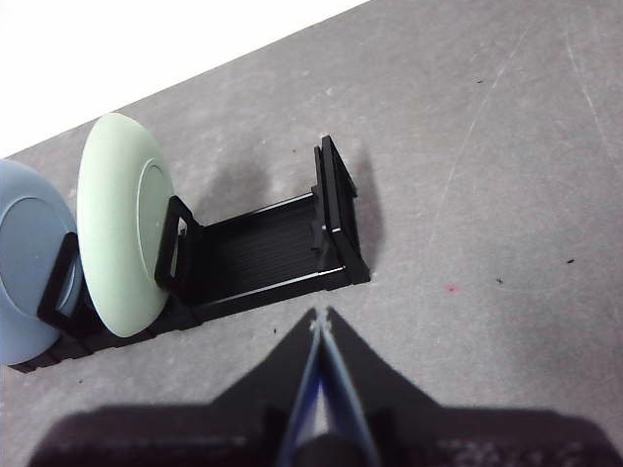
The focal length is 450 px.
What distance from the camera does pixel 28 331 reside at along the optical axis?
1.392 feet

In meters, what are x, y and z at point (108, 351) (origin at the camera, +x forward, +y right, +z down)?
(0.470, -0.210, 0.123)

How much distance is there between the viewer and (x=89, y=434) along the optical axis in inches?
2.10

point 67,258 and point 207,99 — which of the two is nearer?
point 67,258

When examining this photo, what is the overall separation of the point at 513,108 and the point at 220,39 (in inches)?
19.68

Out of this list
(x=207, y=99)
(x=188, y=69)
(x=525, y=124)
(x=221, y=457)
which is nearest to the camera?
(x=221, y=457)

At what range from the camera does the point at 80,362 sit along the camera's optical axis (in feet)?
1.562

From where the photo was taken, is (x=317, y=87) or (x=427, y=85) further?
(x=317, y=87)

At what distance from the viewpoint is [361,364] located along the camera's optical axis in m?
0.094

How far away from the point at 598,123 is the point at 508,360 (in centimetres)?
24.1

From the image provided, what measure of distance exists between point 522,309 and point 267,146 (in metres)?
0.369

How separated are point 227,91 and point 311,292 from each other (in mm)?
423

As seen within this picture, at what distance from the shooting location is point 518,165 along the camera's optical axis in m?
0.407

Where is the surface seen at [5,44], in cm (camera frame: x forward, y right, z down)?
(72.9, -49.4, -30.7)

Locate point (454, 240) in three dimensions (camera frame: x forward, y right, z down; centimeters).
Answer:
(38.8, 12.5, 0.7)

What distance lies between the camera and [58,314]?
0.444 m

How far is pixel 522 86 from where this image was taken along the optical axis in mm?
464

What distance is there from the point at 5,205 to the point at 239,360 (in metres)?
0.253

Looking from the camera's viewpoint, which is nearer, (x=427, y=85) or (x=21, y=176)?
(x=21, y=176)

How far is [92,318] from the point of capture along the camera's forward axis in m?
0.464

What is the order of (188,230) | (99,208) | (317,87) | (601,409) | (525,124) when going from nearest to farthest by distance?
(601,409) < (99,208) < (525,124) < (188,230) < (317,87)

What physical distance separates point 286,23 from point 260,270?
0.472 meters

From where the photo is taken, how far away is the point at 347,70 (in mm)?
611
